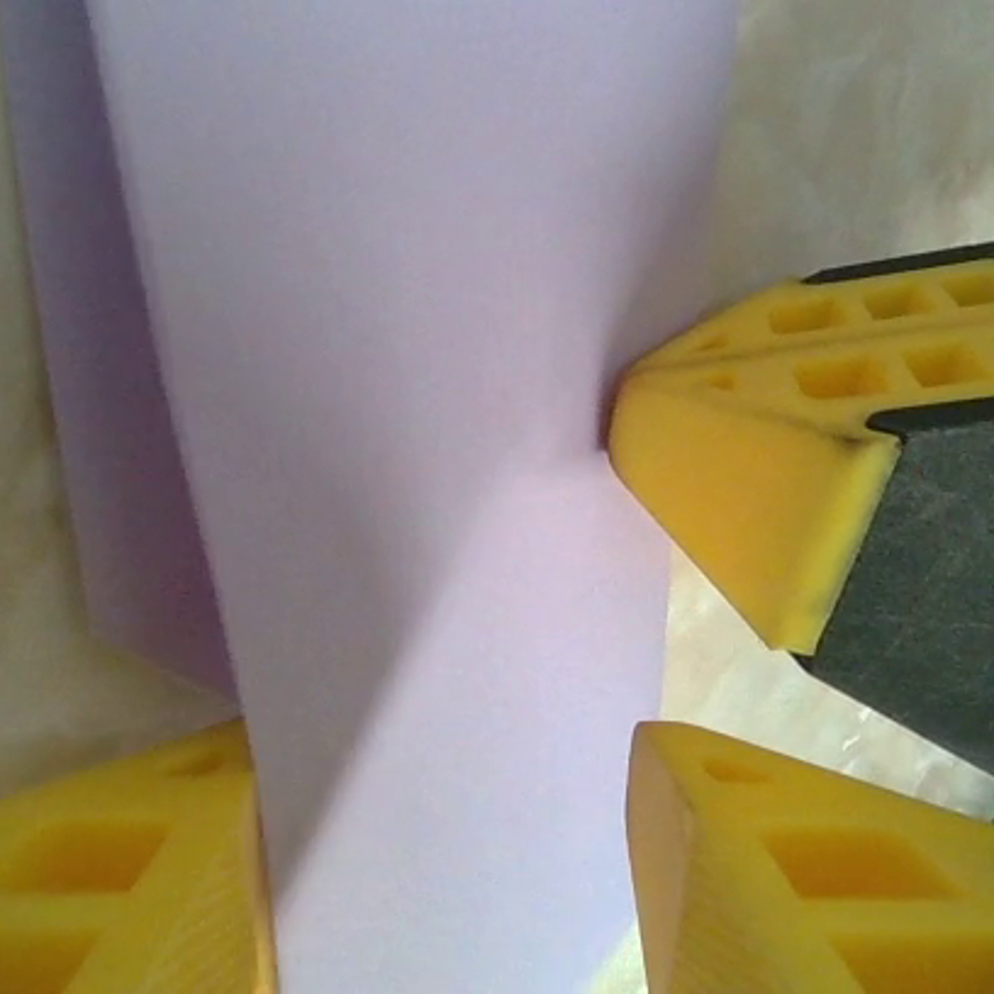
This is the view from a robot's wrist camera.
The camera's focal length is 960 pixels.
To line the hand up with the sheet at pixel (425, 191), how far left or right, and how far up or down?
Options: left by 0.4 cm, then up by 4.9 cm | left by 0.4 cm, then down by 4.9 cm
left by 0.4 cm, then up by 4.9 cm
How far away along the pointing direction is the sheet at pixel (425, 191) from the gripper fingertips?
3.2 cm
